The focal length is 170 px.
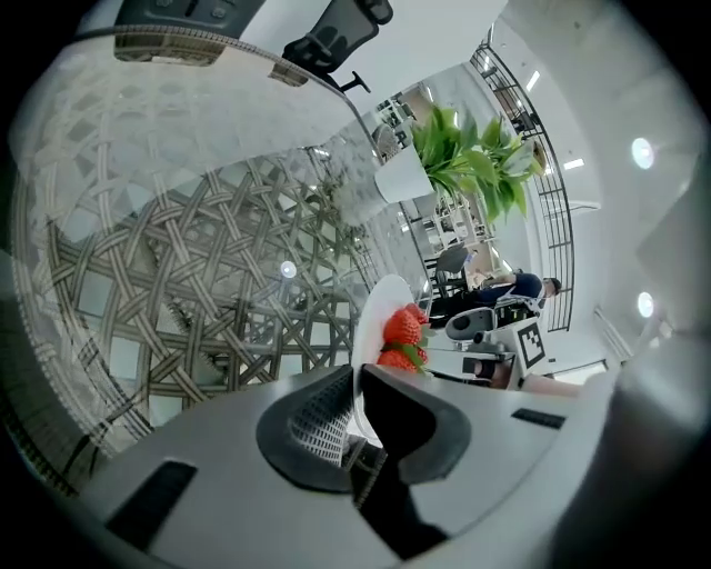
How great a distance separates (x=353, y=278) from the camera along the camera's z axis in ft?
0.70

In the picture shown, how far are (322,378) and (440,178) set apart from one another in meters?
0.34

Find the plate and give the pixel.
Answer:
[376,316]

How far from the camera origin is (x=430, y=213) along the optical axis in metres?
1.25

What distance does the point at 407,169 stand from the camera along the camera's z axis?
263 millimetres

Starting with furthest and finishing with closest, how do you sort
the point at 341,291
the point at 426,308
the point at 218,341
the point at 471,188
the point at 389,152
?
1. the point at 389,152
2. the point at 426,308
3. the point at 471,188
4. the point at 341,291
5. the point at 218,341

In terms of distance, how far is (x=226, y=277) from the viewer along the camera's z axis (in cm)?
9.7

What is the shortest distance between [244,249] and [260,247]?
0.01 m

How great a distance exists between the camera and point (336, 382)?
0.268ft

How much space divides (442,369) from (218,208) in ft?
0.89

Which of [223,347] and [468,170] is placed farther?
[468,170]

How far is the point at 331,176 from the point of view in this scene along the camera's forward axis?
0.21 meters

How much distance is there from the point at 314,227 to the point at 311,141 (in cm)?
14.3

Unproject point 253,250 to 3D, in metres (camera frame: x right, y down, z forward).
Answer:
(-0.081, -0.026, 0.117)

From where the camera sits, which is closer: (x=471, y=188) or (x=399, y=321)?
(x=399, y=321)

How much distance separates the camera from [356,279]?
0.710ft

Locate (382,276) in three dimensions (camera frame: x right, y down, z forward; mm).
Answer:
(42, -13, 277)

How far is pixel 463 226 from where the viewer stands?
357.4 cm
